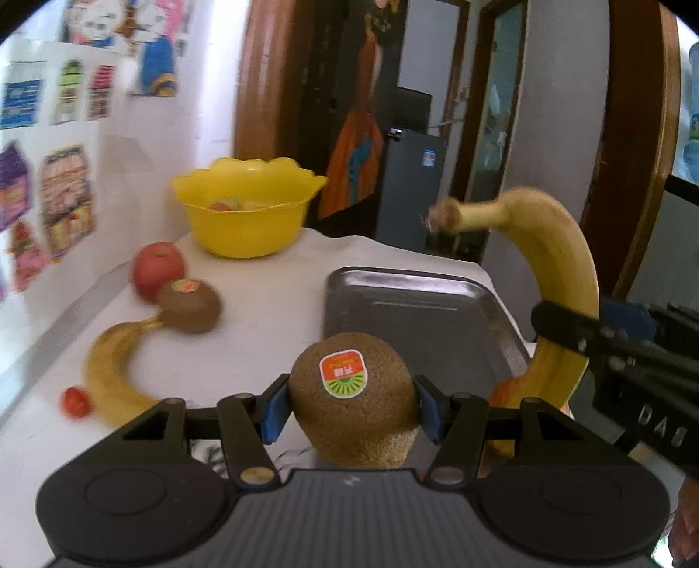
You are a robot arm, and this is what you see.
Query: How far does pixel (262, 409) sit from pixel (340, 356) (millimeters)? No need to be exact.
Result: 41 millimetres.
Query: Would you say pixel (357, 232) sits under 1800 millimetres away from the camera? Answer yes or no.
Result: Yes.
Query: Estimate depth: pixel (429, 512). [millimeters] No need to be exact.
Result: 49 millimetres.
